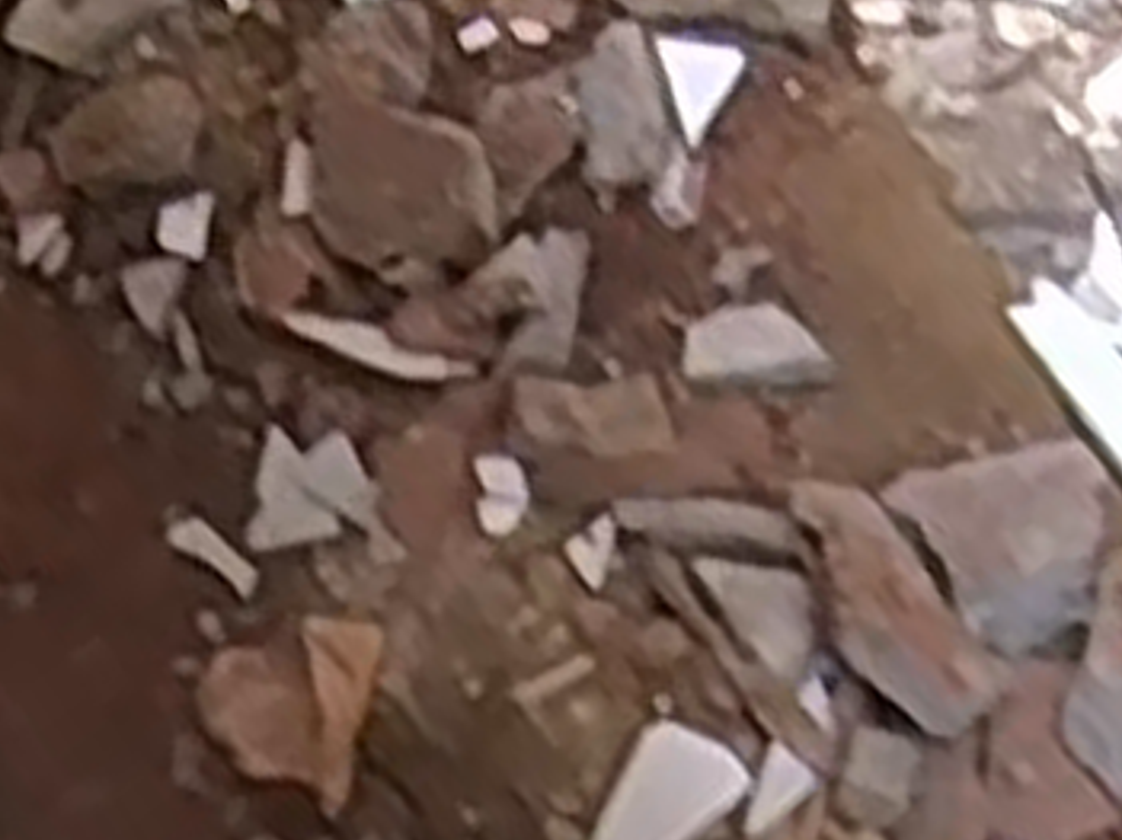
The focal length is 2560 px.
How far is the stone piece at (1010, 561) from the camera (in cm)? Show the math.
Endpoints: (883, 499), (1108, 499)
Physical span ≈ 12.4 cm
Span in the image = 1108 − 883 = 225 px
Depth = focal length × physical span / span in the image = 2560 × 12.4 / 225 = 141.1 cm
